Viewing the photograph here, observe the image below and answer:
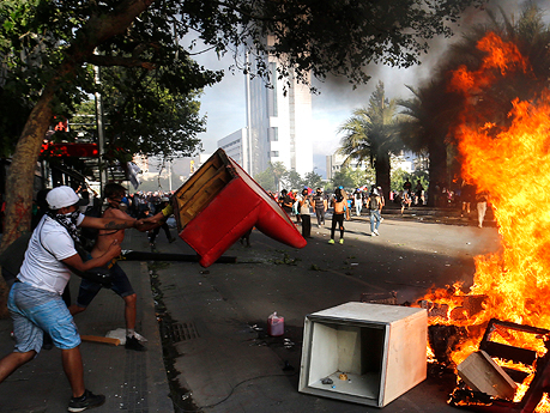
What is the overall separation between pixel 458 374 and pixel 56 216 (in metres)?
3.56

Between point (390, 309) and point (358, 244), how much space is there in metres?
10.9

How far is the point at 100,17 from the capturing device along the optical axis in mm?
6807

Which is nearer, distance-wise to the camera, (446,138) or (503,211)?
(503,211)

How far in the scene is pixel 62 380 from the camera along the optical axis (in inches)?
182

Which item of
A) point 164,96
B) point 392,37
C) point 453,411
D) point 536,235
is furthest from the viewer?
point 164,96

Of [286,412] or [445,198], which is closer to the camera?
[286,412]

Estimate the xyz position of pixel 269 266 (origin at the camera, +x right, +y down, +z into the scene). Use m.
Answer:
(-0.14, 1.44, 11.46)

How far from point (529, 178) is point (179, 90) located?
6.17 meters

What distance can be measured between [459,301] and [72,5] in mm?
7541

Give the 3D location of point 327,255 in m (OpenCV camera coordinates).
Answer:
(1.46, 1.36, 13.11)

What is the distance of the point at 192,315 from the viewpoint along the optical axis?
7340mm

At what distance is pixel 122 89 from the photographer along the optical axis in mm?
8969

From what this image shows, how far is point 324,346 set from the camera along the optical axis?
14.4 feet

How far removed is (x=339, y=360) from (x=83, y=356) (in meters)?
2.82

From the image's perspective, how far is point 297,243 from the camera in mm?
4675

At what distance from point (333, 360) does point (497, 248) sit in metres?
10.0

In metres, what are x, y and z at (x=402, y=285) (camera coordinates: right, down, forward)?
(2.37, 1.47, 8.78)

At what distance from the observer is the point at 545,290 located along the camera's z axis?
5439mm

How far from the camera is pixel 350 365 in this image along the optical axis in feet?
14.9

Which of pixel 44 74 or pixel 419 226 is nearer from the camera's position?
pixel 44 74

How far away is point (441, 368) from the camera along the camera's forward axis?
15.2ft

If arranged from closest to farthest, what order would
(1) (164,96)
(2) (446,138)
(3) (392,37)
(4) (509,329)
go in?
(4) (509,329), (3) (392,37), (2) (446,138), (1) (164,96)
